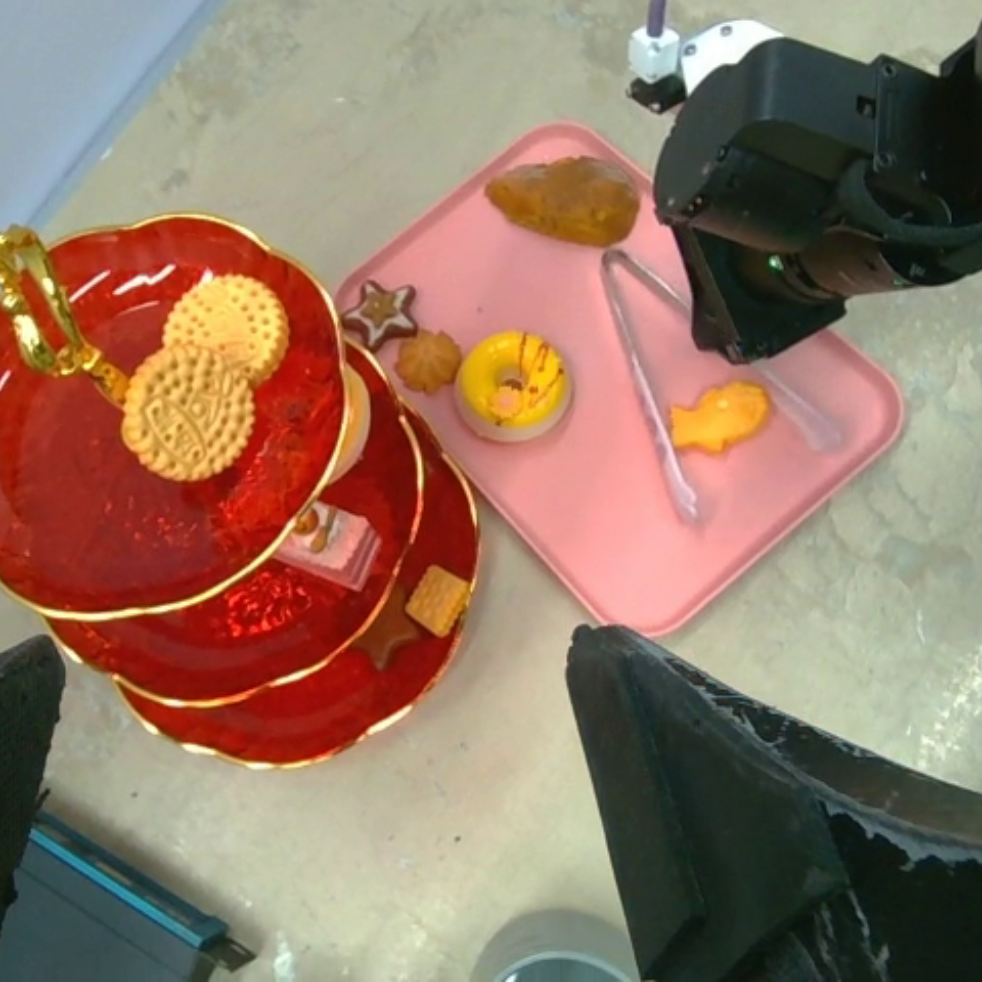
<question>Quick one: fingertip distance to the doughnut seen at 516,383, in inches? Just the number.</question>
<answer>16.3</answer>
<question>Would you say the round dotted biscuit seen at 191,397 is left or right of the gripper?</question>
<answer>left</answer>
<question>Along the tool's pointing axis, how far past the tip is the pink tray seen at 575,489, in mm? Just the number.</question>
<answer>276</answer>
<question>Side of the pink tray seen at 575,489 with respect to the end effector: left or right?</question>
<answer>right</answer>
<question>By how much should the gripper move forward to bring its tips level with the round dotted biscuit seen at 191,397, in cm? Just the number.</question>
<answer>15.2</answer>
